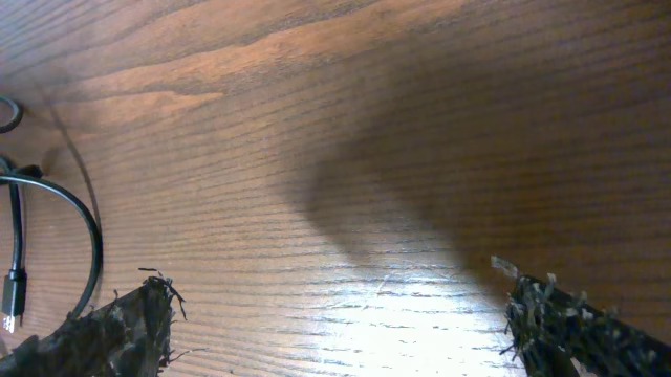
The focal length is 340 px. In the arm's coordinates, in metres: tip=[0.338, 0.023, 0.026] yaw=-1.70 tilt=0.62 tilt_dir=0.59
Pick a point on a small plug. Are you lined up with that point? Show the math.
Small plug: pixel (17, 278)
Where the gripper would land if lowered straight down: (374, 282)
Gap right in the image ≈ -0.263 m
Gap up in the image ≈ -0.027 m
Image right, in the arm's axes = (cos(yaw), sin(yaw)) = (cos(-1.70), sin(-1.70)) = (-0.129, -0.992)
Image up, in the arm's axes = (-sin(yaw), cos(yaw)) = (0.992, -0.129)
Move = gap right × image right + gap up × image up = -0.263 × (-0.129, -0.992) + (-0.027) × (0.992, -0.129) = (0.007, 0.264) m
New position = tip + move = (0.338, 0.023) + (0.007, 0.264) = (0.345, 0.287) m
Distance to move = √(0.007² + 0.264²) = 0.264 m
Lined up (within 0.02 m)? 0.264 ≥ 0.02, so no
